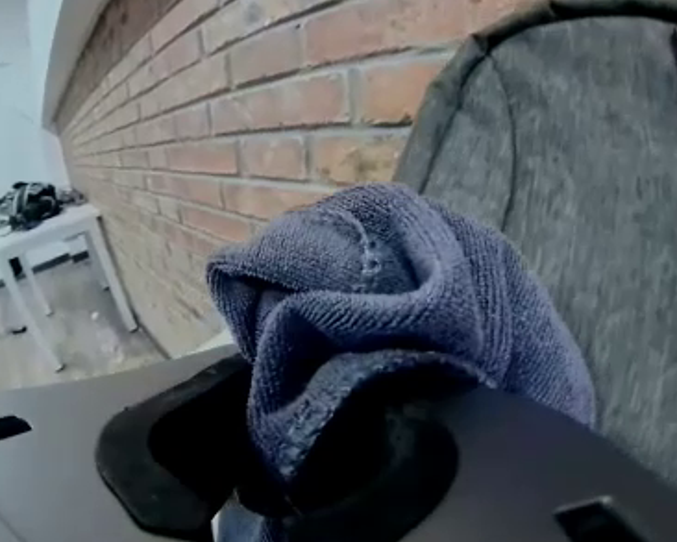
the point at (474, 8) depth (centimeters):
14
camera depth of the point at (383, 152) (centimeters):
24
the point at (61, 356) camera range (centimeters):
122
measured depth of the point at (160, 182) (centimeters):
52
